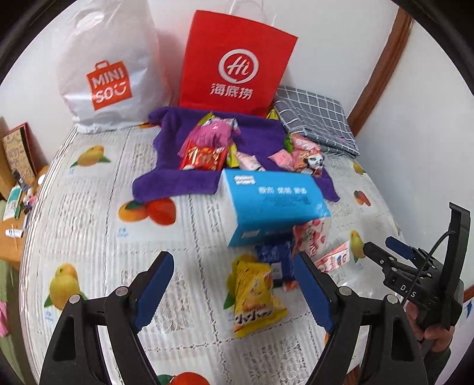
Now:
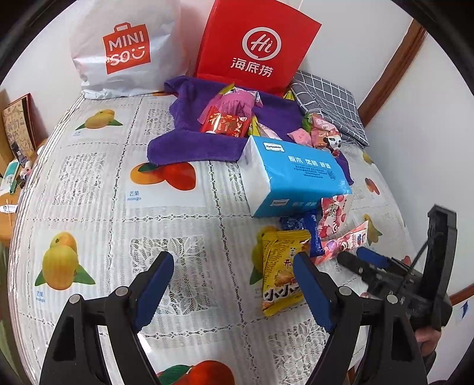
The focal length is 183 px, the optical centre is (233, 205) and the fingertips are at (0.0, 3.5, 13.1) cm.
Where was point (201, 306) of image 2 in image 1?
[180, 326]
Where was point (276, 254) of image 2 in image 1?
[244, 283]
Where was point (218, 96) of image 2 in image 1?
[196, 127]
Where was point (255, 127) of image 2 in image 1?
[233, 156]
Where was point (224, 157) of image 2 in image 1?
[202, 191]
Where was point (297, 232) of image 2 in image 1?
[263, 264]
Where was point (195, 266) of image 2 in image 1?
[175, 293]
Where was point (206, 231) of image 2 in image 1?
[185, 262]
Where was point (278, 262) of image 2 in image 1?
[245, 290]
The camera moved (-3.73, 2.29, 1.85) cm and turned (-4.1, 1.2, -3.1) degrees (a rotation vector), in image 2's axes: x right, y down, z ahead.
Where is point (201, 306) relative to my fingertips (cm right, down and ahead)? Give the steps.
In image 1: (180, 326)
Lens distortion: too large to triangulate
Estimated depth ≈ 14.9 cm
Right of the camera ≈ -2.9 cm
Down from the camera ≈ 9.3 cm
Offset = (right, down, depth) - fingertips = (-2.9, 9.3, 14.9) - (0.0, 3.5, 13.1) = (-2.9, 5.8, 1.8) cm
Between the fingers? no
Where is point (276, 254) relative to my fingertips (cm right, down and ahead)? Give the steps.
In image 1: (244, 283)
Lens distortion: small
Corrected for the turn = (244, 283) rotated by (4.1, -1.2, 3.1) degrees = (236, 268)
Disparity in x = 236 - 276 = -40 px
Pixels from centre = 236 - 233 = 3 px
Depth = (focal length × move right - pixels from centre × move ahead) / disparity = (183 × (-3.73) - 3 × 1.85) / (-40) = (-682.59 - 5.55) / (-40) = -688.14 / (-40) = 17.2 cm
Right of the camera ≈ 4.3 cm
Down from the camera ≈ 4.8 cm
Offset = (right, down, depth) - fingertips = (4.3, 4.8, 17.2) - (0.0, 3.5, 13.1) = (4.3, 1.3, 4.1) cm
Between the fingers? no
